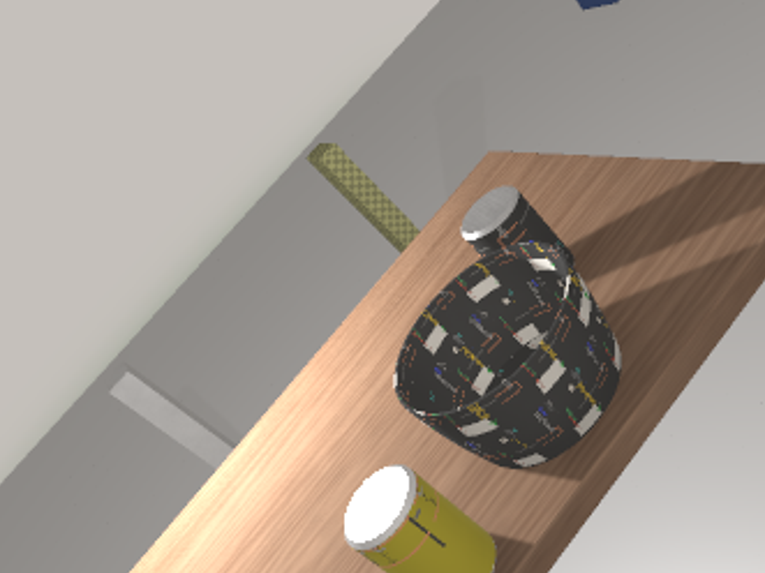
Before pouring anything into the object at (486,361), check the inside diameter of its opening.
approximately 0.188m
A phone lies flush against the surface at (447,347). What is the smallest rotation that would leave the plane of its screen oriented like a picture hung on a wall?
approximately 7 deg
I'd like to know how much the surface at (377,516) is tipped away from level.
approximately 1 deg
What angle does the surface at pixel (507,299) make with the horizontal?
approximately 82 deg
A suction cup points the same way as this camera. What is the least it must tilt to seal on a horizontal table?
approximately 66 deg
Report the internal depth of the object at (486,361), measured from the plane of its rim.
approximately 0.102m
